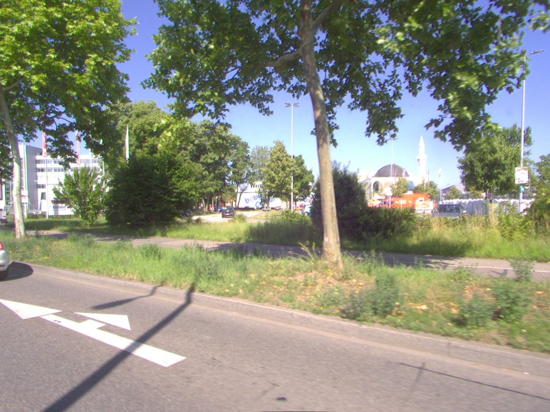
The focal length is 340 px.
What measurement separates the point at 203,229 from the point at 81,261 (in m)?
9.69

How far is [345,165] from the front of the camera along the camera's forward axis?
15665mm

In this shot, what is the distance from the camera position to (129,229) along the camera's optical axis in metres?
21.5

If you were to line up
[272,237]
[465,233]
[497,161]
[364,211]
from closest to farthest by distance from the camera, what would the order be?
[465,233] → [364,211] → [272,237] → [497,161]

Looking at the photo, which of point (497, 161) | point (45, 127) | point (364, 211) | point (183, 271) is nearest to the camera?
point (183, 271)

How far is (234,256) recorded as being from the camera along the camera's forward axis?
9064 mm

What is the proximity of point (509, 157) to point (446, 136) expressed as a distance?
26.7m

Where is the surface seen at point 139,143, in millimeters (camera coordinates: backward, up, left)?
(-63614, 10953, 24701)

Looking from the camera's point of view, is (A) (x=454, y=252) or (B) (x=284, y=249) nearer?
(A) (x=454, y=252)

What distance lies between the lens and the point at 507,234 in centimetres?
1089

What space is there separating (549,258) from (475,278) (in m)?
4.53

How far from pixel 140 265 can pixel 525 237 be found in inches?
461

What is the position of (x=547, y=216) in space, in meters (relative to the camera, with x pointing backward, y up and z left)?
(-10.21, -0.31, -8.63)

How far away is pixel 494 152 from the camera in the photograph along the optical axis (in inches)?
1116

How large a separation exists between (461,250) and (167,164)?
17.4 meters

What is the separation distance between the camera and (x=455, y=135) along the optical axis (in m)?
6.44

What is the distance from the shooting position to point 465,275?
19.4 feet

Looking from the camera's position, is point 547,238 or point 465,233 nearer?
point 547,238

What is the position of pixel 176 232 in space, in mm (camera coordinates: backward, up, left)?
(-18895, -1395, 5389)

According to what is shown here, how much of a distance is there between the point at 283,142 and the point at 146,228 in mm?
11448

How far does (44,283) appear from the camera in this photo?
7555mm

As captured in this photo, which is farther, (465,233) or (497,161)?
(497,161)

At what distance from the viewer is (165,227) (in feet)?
71.5
